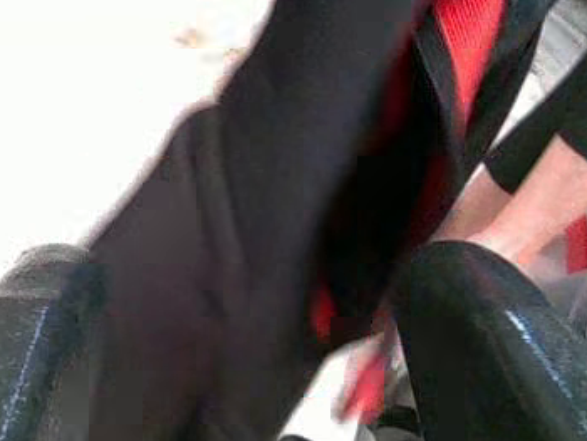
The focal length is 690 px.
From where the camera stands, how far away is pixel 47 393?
0.062 metres

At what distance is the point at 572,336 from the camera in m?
0.076

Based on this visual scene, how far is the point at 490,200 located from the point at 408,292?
0.888 meters

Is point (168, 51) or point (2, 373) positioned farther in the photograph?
point (168, 51)

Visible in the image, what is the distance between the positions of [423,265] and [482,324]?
19 millimetres

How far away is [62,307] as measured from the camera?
0.244 ft

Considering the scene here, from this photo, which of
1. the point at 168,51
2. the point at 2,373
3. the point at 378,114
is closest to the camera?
the point at 2,373

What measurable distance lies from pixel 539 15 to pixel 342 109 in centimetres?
12.1

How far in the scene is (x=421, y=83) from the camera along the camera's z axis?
6.16 inches

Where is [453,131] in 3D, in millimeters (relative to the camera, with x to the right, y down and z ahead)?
(35, -20, 156)

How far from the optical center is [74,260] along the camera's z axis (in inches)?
3.51

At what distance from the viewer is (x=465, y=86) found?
155 millimetres

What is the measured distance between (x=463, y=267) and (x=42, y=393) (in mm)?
56

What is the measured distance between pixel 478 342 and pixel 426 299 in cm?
1.7

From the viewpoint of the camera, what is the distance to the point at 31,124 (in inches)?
38.28

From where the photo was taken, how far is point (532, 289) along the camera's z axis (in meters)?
0.087

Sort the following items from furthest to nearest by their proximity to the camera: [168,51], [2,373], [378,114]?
[168,51] > [378,114] > [2,373]

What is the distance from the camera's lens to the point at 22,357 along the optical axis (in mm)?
63

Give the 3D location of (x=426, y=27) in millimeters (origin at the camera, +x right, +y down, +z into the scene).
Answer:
(28, -41, 150)

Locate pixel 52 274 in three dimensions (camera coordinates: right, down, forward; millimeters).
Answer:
(-30, 7, 82)
